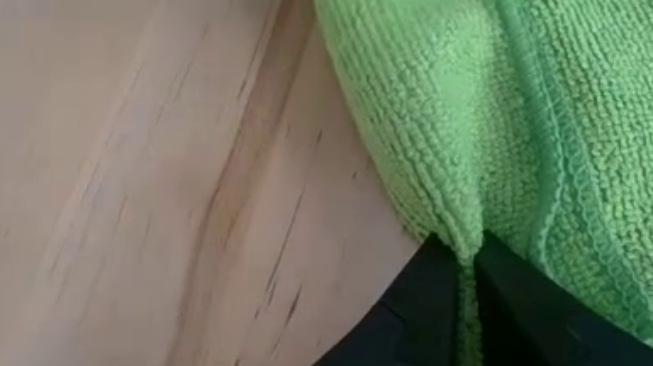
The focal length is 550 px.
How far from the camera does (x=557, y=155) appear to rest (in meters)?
0.107

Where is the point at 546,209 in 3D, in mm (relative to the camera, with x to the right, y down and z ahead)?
(43, 5, 104)

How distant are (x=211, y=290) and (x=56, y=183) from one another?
4.2 cm

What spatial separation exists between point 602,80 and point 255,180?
77mm

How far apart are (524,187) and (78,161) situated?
3.69 inches

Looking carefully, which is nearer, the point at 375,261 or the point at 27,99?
the point at 375,261

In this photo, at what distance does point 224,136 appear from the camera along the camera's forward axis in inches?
4.81

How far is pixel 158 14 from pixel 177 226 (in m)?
0.055

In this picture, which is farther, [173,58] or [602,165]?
[173,58]

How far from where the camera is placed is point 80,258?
117 millimetres

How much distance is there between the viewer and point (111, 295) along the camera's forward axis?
0.372ft

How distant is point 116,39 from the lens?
0.137m

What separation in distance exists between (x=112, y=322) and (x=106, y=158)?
0.114ft

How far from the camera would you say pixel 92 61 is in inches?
5.33

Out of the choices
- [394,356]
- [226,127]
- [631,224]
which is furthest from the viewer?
[226,127]

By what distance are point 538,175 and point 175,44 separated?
0.088m

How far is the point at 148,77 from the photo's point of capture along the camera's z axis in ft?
0.430

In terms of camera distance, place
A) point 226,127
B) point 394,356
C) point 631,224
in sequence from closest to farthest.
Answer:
point 394,356 → point 631,224 → point 226,127

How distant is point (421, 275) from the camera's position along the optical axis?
8.5 centimetres

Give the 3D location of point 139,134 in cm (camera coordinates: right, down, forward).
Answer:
(-3.9, -1.1, 12.5)

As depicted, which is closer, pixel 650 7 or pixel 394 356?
pixel 394 356

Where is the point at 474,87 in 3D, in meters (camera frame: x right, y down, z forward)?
(0.032, -0.021, 0.115)

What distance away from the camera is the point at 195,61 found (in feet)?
0.428
